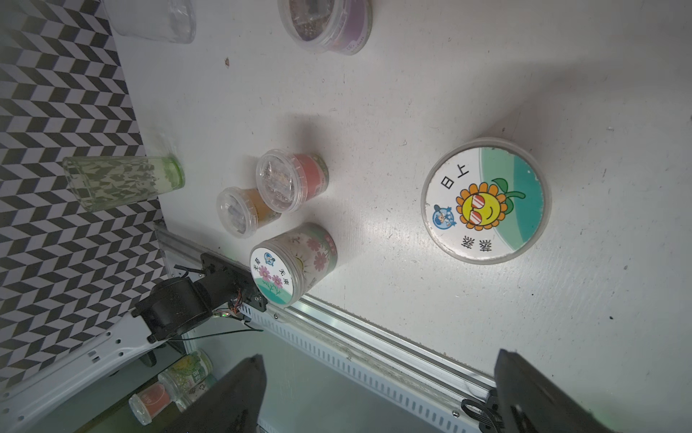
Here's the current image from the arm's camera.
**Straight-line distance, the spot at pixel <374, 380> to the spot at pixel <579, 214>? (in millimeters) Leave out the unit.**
350

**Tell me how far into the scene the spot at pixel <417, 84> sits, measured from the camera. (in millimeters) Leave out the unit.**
238

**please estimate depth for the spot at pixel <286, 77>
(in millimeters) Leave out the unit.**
305

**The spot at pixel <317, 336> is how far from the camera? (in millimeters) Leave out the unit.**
430

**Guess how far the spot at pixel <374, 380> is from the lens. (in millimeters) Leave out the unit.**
394

